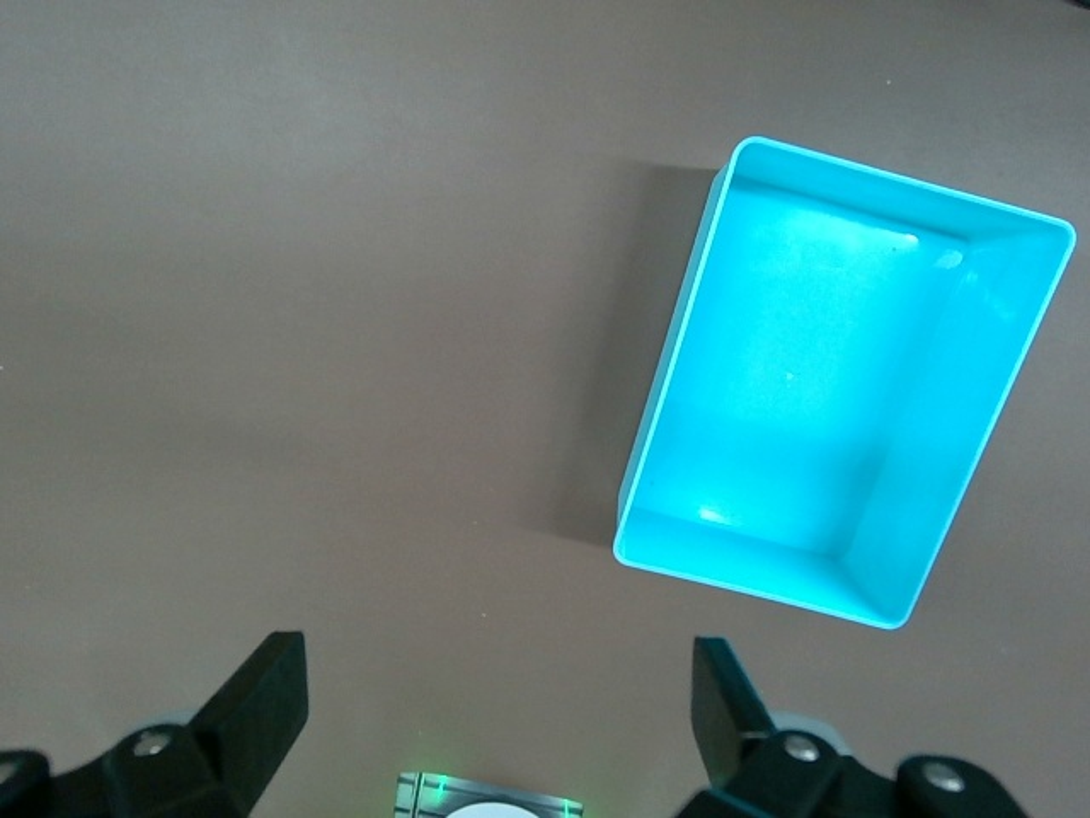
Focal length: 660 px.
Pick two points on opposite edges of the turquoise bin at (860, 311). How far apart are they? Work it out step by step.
True span ≈ 32.0 cm
Edge pixels: (777, 601), (903, 178)
Span in the image = √((903 - 777)² + (601 - 178)²) = 441 px
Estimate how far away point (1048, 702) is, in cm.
63.6
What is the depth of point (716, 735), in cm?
12.6
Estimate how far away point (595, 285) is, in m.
0.557
